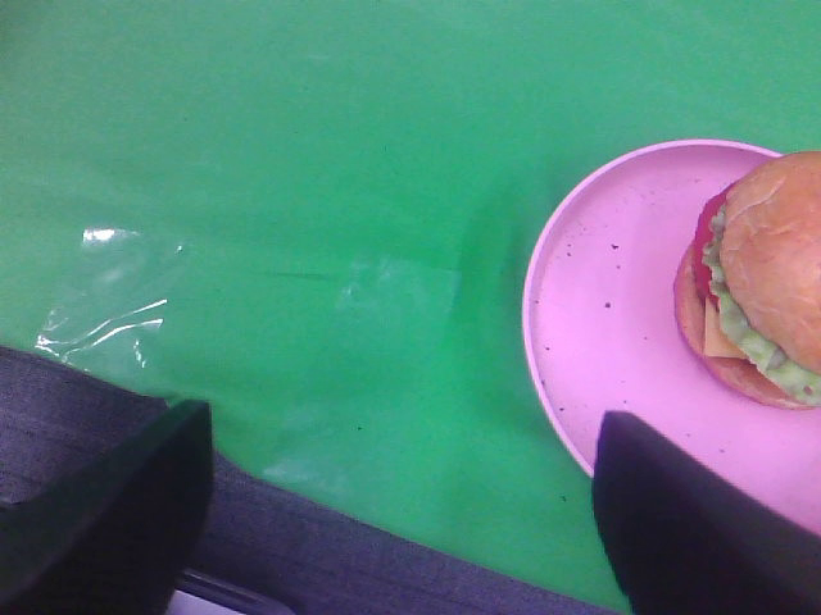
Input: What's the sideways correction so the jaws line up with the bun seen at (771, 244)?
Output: For the bun seen at (771, 244): 16.1 centimetres to the right.
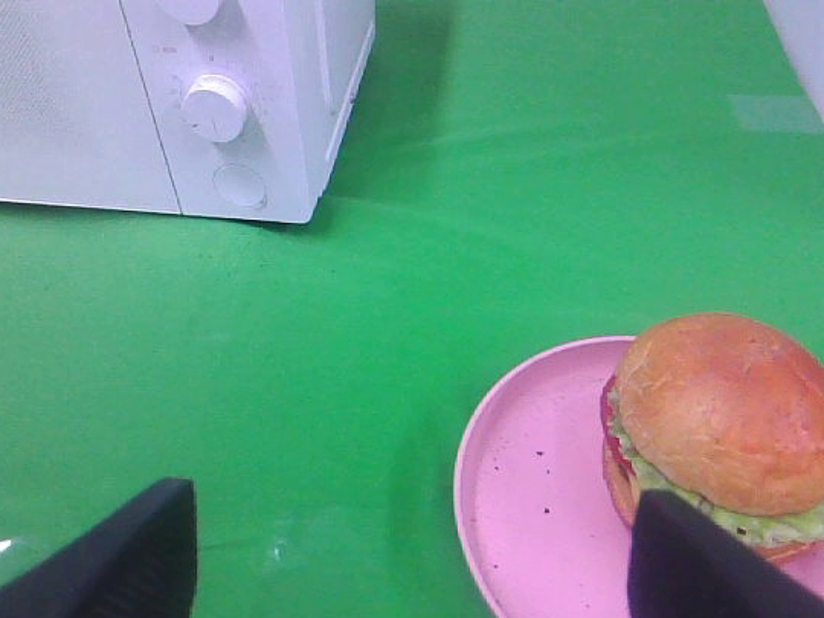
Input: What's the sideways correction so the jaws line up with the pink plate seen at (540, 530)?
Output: For the pink plate seen at (540, 530): 6.8 centimetres to the right.
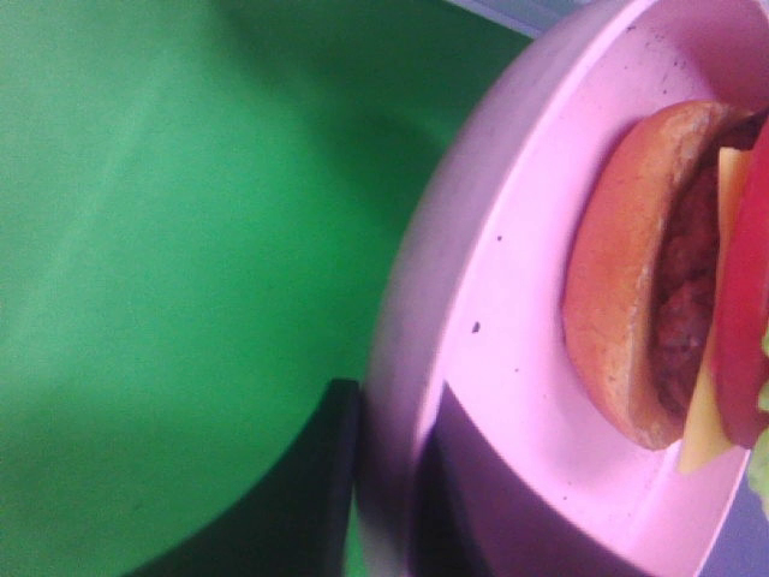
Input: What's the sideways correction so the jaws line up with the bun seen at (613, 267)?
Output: For the bun seen at (613, 267): 5.9 centimetres to the right.
